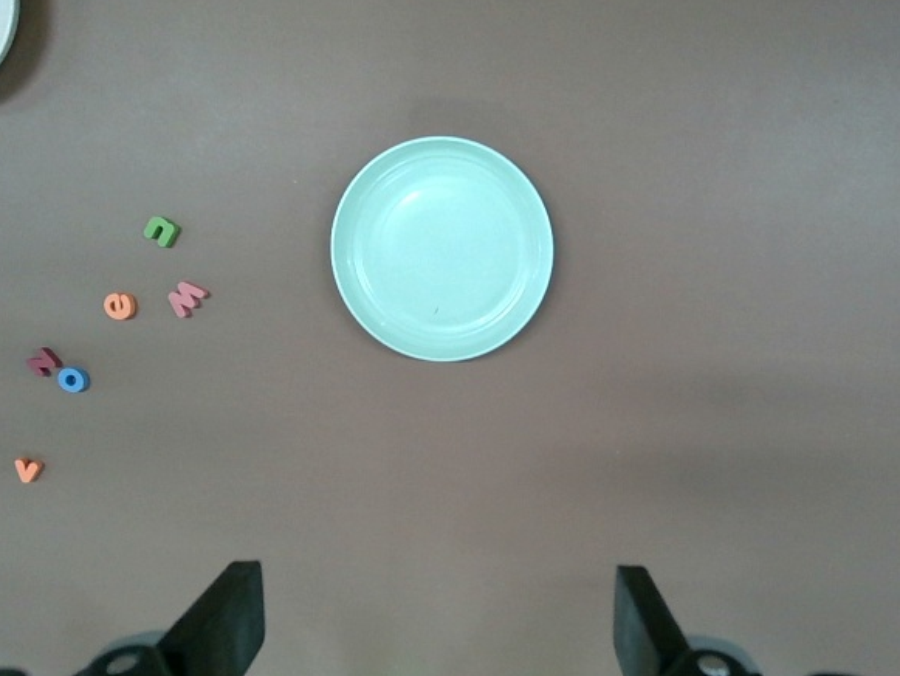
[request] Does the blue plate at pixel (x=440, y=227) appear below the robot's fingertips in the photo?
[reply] no
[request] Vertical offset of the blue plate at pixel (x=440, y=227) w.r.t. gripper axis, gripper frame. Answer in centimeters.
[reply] up: 13.6 cm
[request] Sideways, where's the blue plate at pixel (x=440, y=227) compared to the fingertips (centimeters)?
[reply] left: 2.5 cm
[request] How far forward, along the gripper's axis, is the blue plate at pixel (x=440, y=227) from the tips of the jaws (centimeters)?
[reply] 40.5 cm
